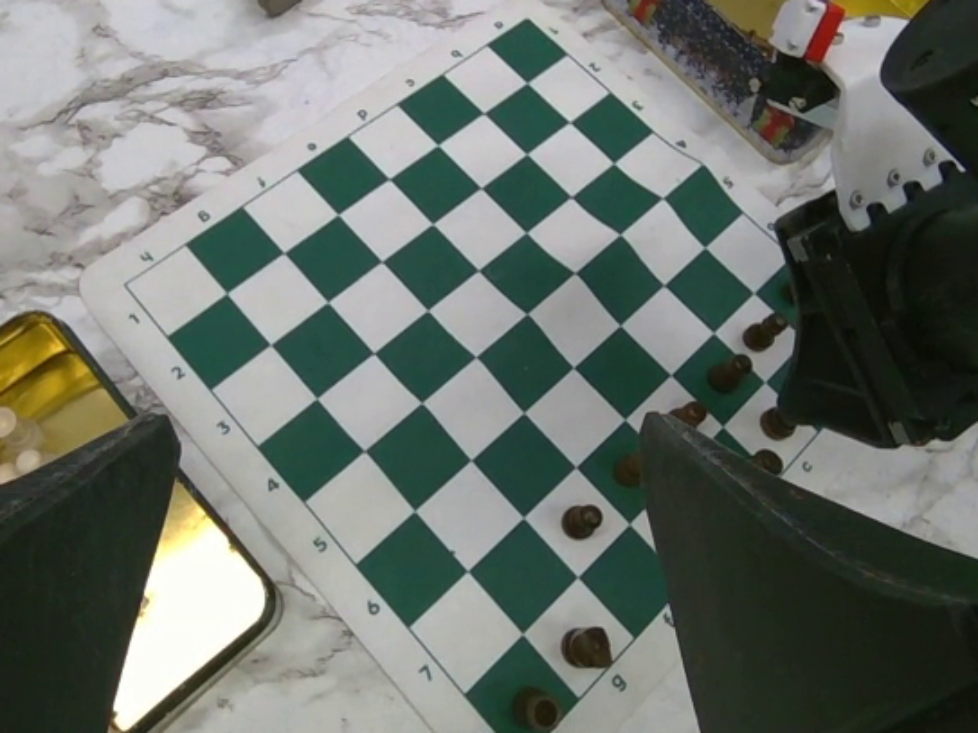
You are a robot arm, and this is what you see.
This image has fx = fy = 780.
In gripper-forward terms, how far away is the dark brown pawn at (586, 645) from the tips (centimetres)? 2.7
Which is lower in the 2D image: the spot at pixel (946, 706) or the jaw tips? the spot at pixel (946, 706)
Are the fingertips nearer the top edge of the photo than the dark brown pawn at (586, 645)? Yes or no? yes
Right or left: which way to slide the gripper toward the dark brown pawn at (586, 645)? right
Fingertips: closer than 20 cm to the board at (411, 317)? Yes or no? no
